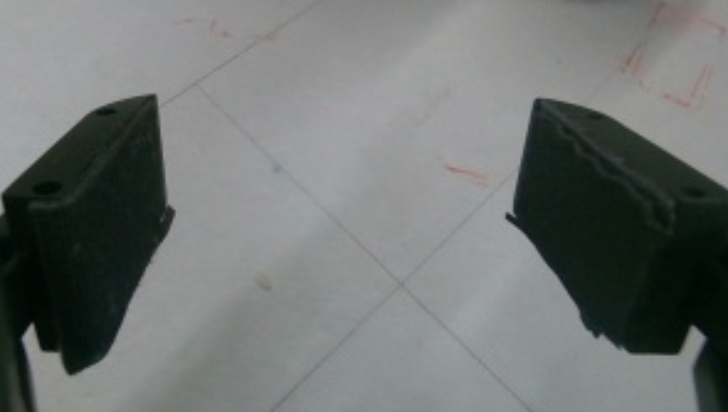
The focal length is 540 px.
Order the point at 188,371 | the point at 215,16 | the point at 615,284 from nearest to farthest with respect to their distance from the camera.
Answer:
1. the point at 615,284
2. the point at 188,371
3. the point at 215,16

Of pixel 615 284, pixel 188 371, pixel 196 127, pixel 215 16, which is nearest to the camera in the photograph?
pixel 615 284

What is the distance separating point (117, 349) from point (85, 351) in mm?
62

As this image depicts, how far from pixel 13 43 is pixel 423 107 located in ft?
0.47

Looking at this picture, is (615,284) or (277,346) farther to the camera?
(277,346)

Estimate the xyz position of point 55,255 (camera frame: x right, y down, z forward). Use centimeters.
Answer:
(-4.3, 0.7, 7.0)

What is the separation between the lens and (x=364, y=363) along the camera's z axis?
14.0cm

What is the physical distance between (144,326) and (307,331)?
43mm

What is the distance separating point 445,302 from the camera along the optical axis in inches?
5.90

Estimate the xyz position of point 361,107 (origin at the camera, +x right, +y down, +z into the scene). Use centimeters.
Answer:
(-0.1, -3.2, 17.5)

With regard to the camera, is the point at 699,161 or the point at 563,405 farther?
the point at 699,161

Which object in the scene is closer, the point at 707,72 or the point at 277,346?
the point at 277,346

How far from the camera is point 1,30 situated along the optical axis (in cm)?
17.2

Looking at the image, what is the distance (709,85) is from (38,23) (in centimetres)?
23.4

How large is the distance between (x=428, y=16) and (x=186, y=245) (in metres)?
0.12

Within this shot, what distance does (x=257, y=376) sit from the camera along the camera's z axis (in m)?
0.14

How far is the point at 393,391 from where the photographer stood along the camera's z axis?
0.14 m

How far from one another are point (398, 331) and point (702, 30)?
160mm

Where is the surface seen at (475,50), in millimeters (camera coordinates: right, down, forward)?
(38, -55, 191)

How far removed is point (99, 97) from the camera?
0.541ft

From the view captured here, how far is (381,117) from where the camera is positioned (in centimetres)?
17.4

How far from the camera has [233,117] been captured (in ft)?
0.55

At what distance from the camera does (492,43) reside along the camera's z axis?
19.3 centimetres
